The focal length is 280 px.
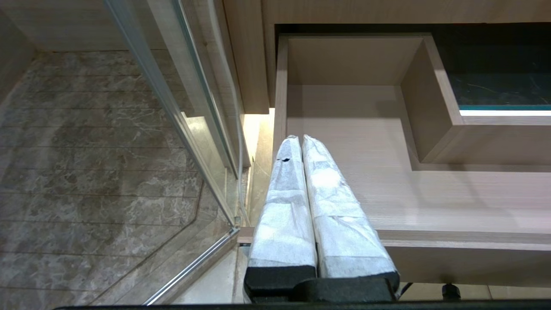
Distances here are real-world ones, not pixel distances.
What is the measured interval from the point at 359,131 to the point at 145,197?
55.0 centimetres

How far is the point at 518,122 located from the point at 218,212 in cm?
60.1

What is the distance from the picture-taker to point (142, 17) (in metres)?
0.25

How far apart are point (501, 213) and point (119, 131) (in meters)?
0.94

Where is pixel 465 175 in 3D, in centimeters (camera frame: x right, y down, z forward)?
(33.1, 3.0, 48.6)

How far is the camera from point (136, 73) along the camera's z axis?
0.92 metres

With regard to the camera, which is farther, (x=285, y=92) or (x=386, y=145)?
(x=386, y=145)

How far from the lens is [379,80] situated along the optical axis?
0.58 meters

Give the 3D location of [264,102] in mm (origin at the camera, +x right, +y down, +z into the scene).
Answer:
(-25, -121, 603)

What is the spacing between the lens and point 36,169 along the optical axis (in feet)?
2.52

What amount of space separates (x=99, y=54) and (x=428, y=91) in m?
1.10

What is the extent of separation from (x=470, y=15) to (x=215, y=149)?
47.8 centimetres

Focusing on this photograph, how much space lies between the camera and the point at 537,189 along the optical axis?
18.52 inches

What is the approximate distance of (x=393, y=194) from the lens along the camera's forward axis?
1.543 feet

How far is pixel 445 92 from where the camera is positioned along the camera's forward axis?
42.2cm

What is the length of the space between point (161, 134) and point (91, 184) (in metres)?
0.22

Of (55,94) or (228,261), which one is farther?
(55,94)

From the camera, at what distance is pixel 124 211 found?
0.70 metres

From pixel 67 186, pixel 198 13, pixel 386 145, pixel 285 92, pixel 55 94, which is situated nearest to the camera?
pixel 198 13

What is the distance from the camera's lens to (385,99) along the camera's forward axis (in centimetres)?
57.2

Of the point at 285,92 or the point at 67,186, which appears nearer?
the point at 285,92

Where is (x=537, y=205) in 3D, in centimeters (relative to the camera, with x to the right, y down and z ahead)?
(42.9, 7.7, 45.7)

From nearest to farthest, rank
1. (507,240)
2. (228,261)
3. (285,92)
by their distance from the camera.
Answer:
(507,240), (285,92), (228,261)
